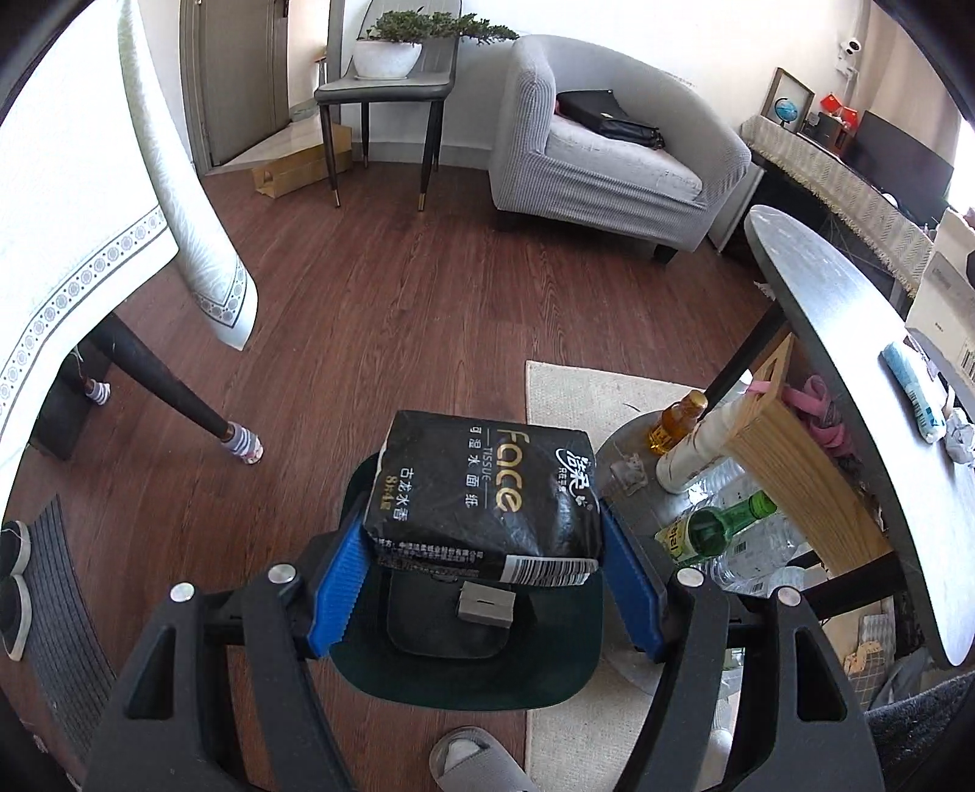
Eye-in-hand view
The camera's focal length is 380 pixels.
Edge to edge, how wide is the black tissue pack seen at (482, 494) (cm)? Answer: 6.8
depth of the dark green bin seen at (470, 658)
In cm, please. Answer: 44.6
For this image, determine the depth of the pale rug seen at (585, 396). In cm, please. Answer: 74.8
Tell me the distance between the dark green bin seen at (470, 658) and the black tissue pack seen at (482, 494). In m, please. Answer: 0.479
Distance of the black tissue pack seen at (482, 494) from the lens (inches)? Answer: 4.3
